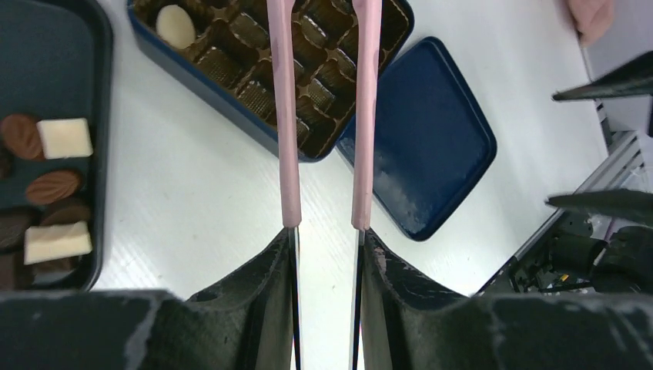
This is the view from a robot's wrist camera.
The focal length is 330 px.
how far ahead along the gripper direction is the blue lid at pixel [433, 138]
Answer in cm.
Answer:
22.2
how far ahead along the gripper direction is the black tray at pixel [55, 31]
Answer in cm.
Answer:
16.6
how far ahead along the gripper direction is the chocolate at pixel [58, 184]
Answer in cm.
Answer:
7.4
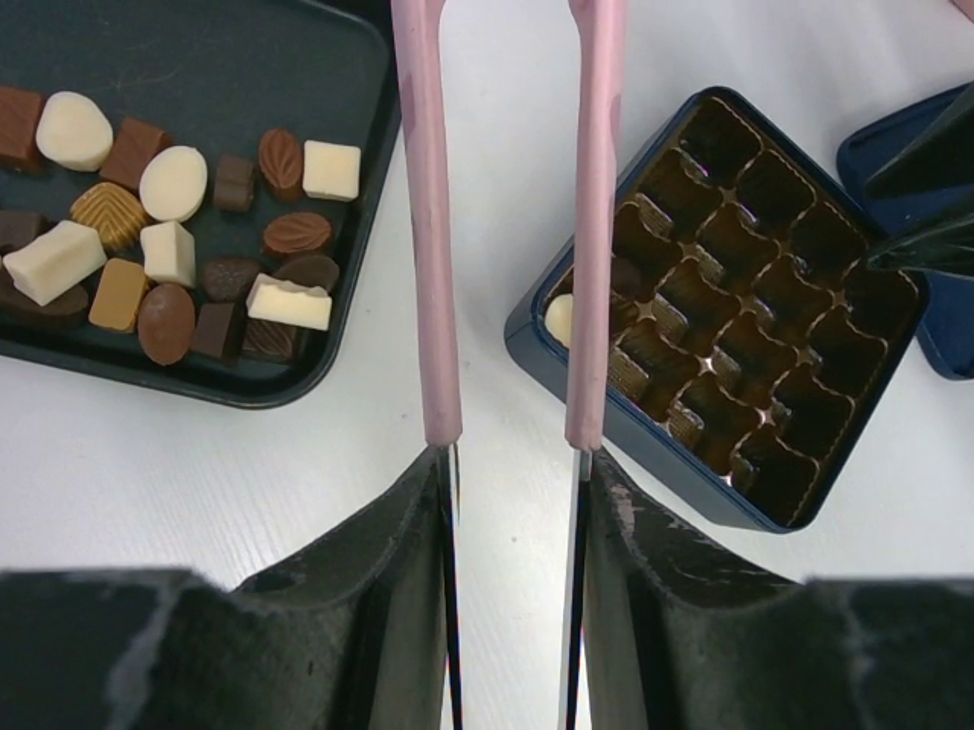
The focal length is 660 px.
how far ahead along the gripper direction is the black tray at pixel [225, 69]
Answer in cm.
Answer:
25.7
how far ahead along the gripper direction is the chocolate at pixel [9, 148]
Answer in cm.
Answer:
18.5
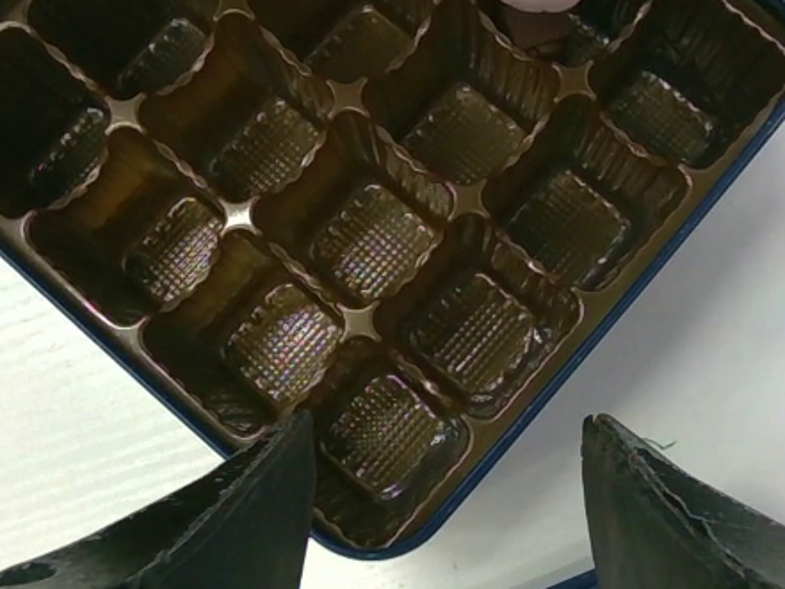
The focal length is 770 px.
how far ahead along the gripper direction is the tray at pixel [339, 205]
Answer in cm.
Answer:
10.8
